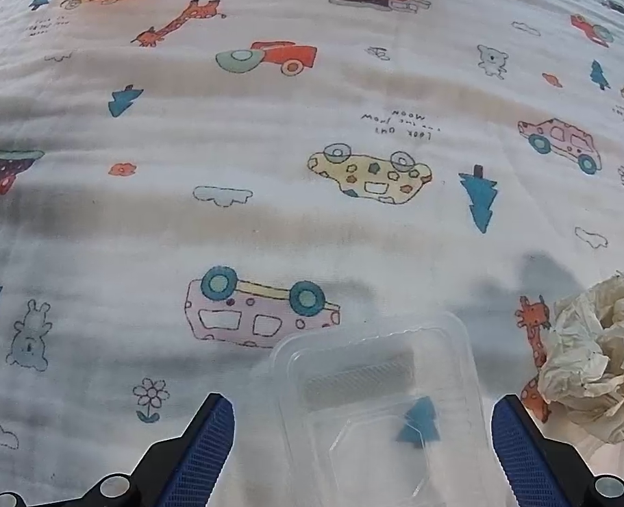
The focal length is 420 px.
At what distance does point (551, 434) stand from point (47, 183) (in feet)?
0.77

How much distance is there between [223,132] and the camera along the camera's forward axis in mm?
171

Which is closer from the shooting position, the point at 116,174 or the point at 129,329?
the point at 129,329

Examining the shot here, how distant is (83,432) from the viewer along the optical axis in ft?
0.41

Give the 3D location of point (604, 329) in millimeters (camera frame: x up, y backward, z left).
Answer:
(-25, -118, -100)

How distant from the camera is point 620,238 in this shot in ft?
0.57

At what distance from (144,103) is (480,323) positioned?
6.82 inches

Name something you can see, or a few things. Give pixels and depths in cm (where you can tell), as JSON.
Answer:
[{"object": "crumpled paper wad", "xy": [610, 362], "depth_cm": 10.7}, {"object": "clear plastic tray", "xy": [392, 451]}]

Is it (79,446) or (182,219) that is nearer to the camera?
(79,446)

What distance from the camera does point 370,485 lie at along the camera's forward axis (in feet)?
0.41

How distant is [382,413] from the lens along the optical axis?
136 mm

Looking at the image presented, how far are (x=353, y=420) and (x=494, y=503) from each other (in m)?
0.06

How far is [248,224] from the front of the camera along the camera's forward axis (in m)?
0.16

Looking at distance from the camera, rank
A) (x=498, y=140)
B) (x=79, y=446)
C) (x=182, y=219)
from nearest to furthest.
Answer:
1. (x=79, y=446)
2. (x=182, y=219)
3. (x=498, y=140)

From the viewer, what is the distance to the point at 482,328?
0.15 m

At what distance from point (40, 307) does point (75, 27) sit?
166 mm

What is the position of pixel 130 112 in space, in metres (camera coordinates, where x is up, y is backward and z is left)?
(0.065, -0.173, 0.084)

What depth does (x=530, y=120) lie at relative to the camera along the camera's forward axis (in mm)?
194
